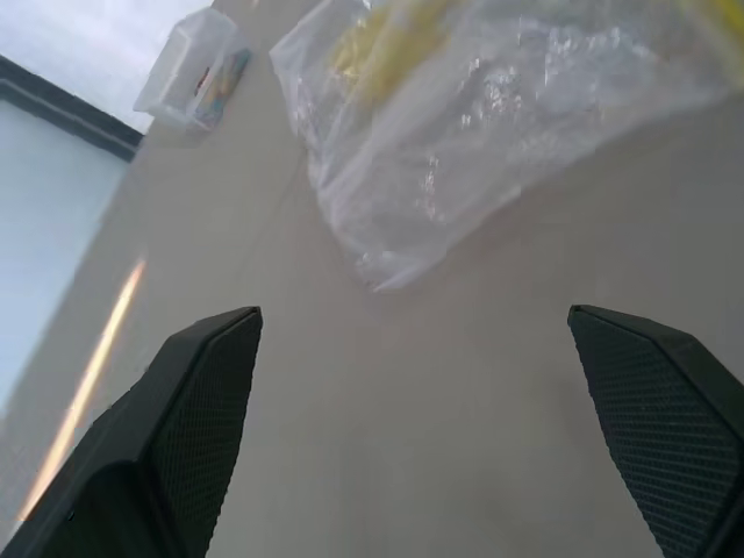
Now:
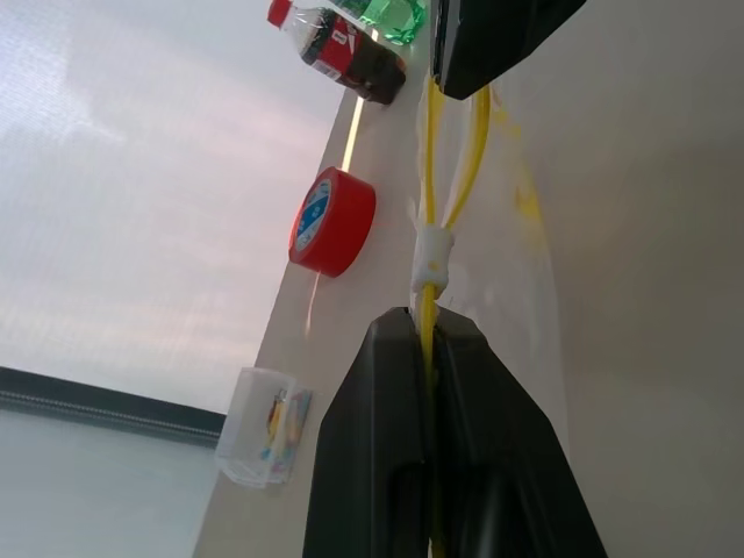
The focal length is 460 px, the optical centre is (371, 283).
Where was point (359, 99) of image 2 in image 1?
out of view
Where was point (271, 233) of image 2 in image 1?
out of view
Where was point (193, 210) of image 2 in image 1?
out of view
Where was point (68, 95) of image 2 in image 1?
out of view
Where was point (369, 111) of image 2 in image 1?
out of view
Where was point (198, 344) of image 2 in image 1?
[118, 44]
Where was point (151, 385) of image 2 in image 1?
[59, 75]
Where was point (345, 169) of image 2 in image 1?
out of view
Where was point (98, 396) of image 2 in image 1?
out of view
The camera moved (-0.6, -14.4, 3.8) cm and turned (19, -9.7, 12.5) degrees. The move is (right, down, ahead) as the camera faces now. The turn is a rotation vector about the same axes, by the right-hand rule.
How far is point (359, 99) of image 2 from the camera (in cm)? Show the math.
Match in image 1: out of view, so can't triangulate
Depth ≈ 61.2 cm
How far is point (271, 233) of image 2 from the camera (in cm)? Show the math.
Match in image 1: out of view, so can't triangulate
Depth ≈ 83.3 cm
